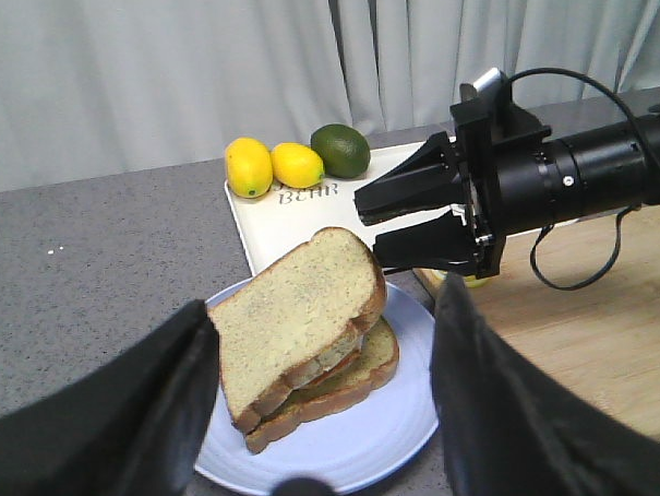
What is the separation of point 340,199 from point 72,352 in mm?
346

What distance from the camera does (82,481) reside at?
0.066 meters

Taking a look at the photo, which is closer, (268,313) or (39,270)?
(268,313)

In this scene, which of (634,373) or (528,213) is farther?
(634,373)

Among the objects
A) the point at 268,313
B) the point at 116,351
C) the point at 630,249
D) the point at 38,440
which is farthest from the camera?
the point at 630,249

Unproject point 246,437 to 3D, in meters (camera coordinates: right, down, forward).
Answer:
(-0.058, 0.130, 0.377)

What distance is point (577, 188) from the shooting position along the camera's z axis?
1.100ft

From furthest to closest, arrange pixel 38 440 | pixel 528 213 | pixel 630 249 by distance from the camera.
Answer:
pixel 630 249 > pixel 528 213 > pixel 38 440

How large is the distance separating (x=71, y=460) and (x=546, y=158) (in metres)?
0.333

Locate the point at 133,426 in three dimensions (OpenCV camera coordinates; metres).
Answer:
(-0.028, 0.025, 0.078)

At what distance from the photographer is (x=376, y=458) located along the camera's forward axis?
0.371 meters

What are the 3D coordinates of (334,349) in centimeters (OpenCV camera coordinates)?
(0.3, 7.0, 37.7)

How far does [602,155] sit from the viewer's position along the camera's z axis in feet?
1.088

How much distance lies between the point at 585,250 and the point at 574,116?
0.433 metres

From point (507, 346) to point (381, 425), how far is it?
327 millimetres

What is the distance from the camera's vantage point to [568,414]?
0.249 feet

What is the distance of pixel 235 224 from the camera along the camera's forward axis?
0.639m

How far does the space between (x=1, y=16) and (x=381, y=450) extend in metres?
0.627

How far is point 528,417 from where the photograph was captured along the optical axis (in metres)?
0.078

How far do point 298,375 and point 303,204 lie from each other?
0.328m

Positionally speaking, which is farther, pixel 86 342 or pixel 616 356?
pixel 86 342

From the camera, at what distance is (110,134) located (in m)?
0.732

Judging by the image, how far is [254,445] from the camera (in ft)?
1.230
